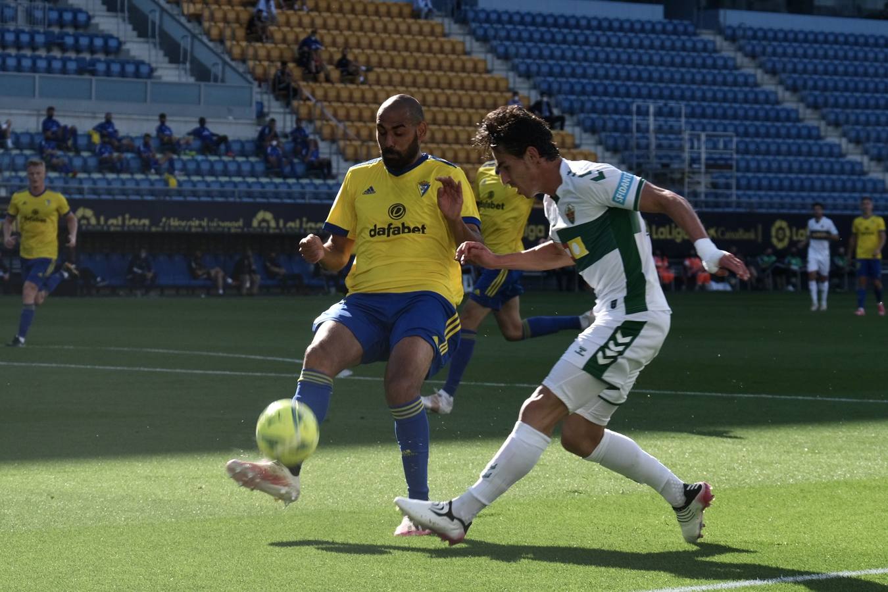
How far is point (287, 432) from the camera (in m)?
11.14
